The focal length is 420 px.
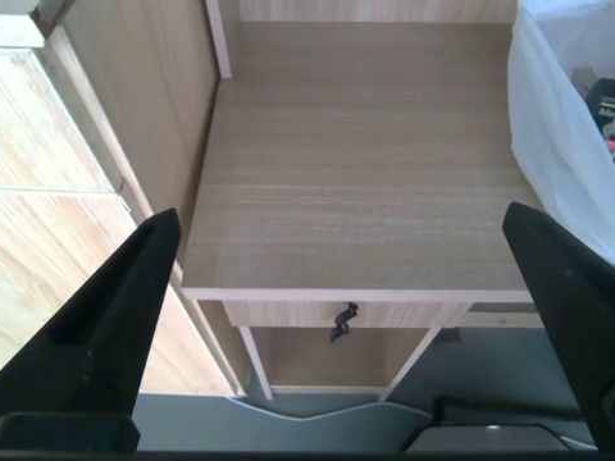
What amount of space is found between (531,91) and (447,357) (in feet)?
2.610

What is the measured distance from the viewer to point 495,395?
1031mm

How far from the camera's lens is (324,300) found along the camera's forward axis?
412 mm

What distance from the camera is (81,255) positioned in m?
0.415

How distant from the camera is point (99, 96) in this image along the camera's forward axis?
10.87 inches

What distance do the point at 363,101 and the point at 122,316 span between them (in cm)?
51.9

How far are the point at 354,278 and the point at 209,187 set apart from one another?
192mm

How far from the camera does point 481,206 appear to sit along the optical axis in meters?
0.466

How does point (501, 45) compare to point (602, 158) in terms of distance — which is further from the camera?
point (501, 45)

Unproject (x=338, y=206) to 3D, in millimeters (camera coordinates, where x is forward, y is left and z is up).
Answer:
(461, -34, 25)

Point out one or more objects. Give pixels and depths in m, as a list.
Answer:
- bag (569, 167): 0.404 m

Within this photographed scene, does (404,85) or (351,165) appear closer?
(351,165)

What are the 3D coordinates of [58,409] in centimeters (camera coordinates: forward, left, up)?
(6.8, 4.1, -3.0)

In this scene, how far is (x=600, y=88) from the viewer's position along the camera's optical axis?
0.431 meters

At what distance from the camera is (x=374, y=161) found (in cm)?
49.9

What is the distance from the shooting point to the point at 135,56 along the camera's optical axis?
0.328m

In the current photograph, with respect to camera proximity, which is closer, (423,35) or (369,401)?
(423,35)

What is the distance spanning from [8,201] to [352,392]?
86.3 cm
